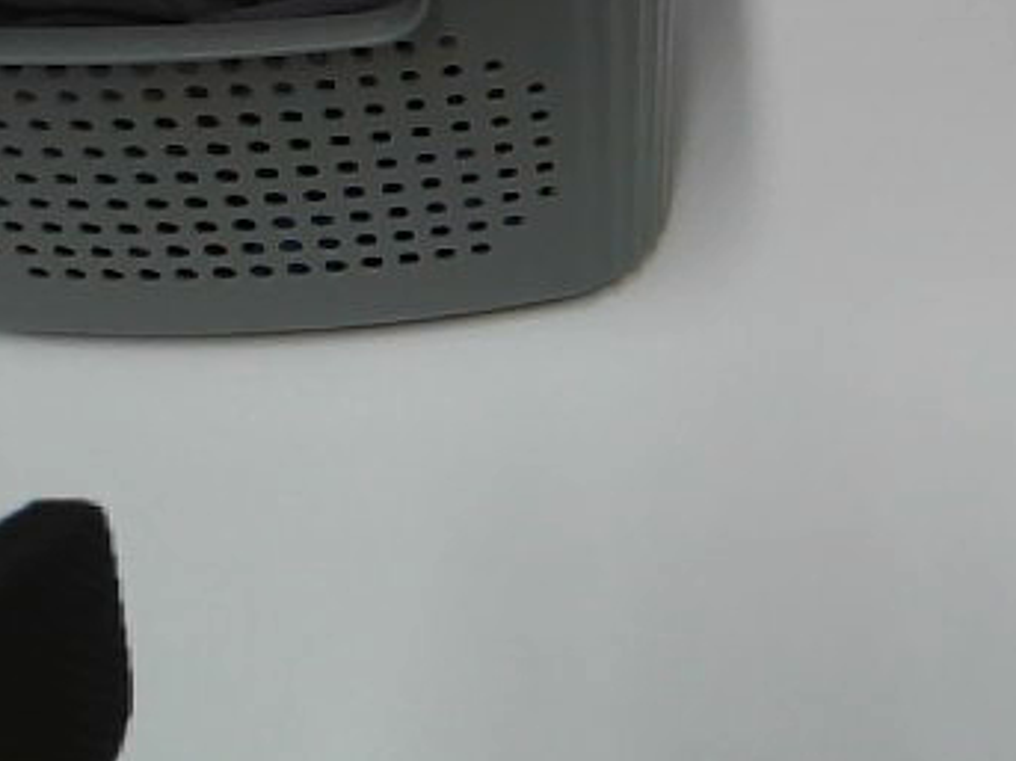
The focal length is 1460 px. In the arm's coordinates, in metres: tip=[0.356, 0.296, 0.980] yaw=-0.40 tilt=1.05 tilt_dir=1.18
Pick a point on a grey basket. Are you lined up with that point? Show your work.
Grey basket: at (262, 164)
Where the gripper would land if lowered vertically: below the image
Offset right in the image ≈ -0.111 m
Offset up in the image ≈ 0.198 m
Image right, in the arm's axes = (cos(yaw), sin(yaw)) = (cos(-0.40), sin(-0.40)) = (0.921, -0.389)
Image up, in the arm's axes = (-sin(yaw), cos(yaw)) = (0.389, 0.921)
Move = offset right × image right + offset up × image up = -0.111 × (0.921, -0.389) + 0.198 × (0.389, 0.921) = (-0.025, 0.226) m
Goal = tip + move = (0.356, 0.296) + (-0.025, 0.226) = (0.331, 0.522) m
Length of the move = √((-0.025)² + 0.226²) = 0.227 m
Lined up (within 0.02 m)? 0.227 ≥ 0.02, so no
